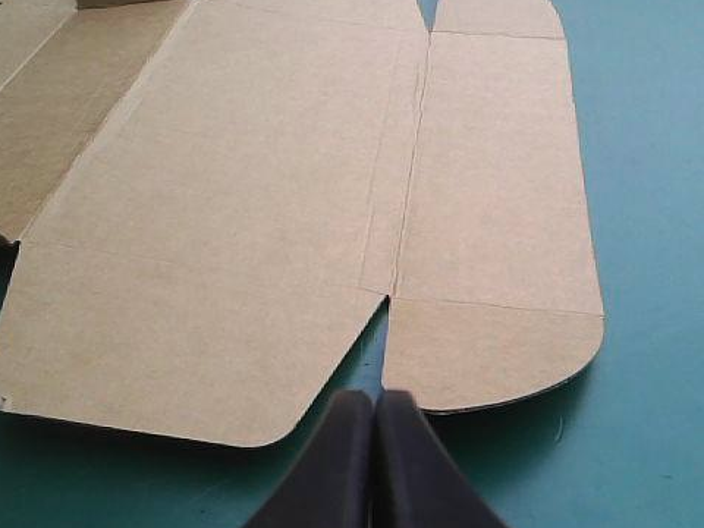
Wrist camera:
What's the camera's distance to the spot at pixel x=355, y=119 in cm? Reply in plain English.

That's 34.3 cm.

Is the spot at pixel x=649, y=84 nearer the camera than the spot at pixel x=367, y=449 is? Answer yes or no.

No

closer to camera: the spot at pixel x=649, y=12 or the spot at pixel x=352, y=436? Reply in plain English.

Closer: the spot at pixel x=352, y=436

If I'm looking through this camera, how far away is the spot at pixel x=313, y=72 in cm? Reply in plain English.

Its depth is about 37.1 cm.

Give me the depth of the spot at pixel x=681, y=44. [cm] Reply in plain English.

Depth: 39.6 cm.

